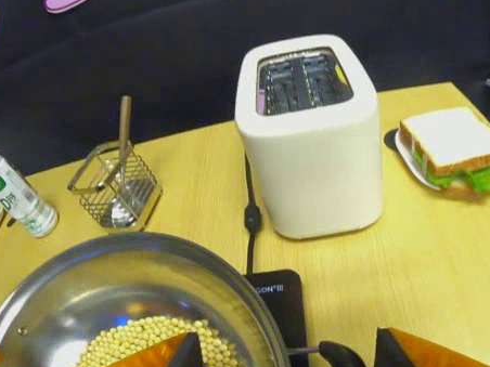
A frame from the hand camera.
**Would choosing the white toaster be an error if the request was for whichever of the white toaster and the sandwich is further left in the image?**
no

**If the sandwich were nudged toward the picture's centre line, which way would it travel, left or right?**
left

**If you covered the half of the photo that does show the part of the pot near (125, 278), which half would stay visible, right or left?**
right

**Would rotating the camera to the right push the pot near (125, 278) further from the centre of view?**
yes

